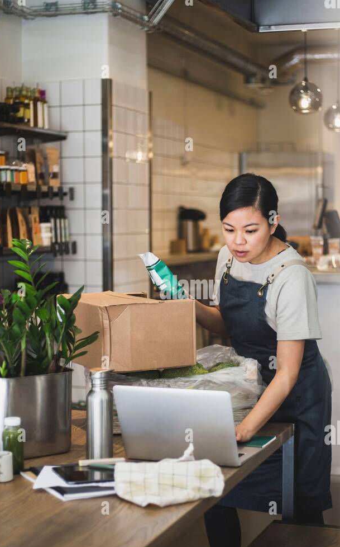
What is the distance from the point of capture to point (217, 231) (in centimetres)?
929

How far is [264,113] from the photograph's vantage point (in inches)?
426

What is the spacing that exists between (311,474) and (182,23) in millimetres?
4922

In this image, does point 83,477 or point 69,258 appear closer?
point 83,477

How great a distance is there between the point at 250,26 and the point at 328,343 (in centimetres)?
224

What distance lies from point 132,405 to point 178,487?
28 cm

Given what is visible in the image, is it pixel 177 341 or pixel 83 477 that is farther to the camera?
pixel 177 341

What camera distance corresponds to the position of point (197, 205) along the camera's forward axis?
844 cm

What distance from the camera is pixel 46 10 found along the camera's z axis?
5352mm

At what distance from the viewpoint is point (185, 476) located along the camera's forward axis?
1.68 meters

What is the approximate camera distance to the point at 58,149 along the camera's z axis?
553 centimetres

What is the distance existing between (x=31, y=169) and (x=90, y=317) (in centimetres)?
290

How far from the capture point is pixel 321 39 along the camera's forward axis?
377 inches

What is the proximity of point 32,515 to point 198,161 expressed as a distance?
7020mm

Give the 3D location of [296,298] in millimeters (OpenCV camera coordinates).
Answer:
(376, 75, 2364)

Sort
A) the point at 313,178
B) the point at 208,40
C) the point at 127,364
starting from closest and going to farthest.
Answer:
the point at 127,364 → the point at 208,40 → the point at 313,178

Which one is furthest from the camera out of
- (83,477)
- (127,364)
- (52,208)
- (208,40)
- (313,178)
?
(313,178)

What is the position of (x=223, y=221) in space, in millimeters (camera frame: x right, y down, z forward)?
(162, -159, 2454)

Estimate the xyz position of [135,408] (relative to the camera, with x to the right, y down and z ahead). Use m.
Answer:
(-0.08, 0.32, 1.89)

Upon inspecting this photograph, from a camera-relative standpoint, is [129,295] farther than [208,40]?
No

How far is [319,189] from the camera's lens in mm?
9644

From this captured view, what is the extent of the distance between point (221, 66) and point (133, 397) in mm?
7699

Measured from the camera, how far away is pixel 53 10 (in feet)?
17.5
